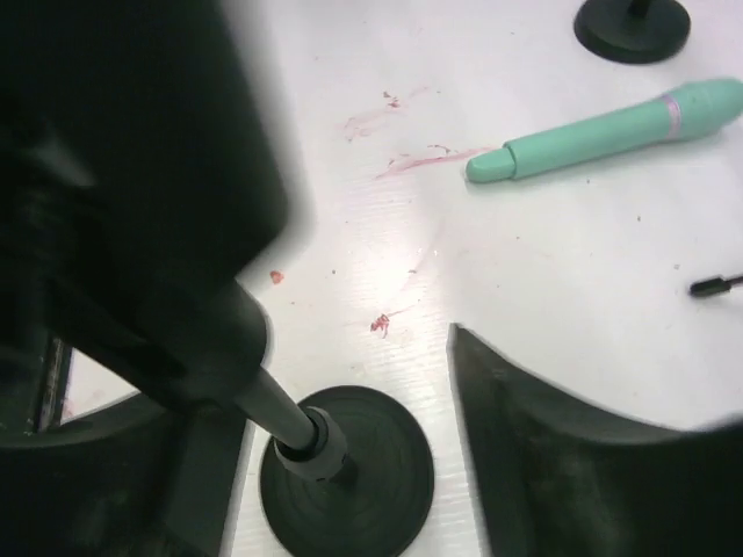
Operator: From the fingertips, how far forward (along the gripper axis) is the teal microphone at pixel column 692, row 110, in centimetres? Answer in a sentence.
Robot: The gripper's remaining advance to be level with the teal microphone at pixel column 692, row 110 is 25.7 cm.
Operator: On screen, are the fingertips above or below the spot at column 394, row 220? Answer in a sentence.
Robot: The fingertips appear below the spot at column 394, row 220 in the photo.
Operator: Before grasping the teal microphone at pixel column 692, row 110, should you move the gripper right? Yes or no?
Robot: yes
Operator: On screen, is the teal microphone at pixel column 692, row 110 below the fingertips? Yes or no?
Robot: No.
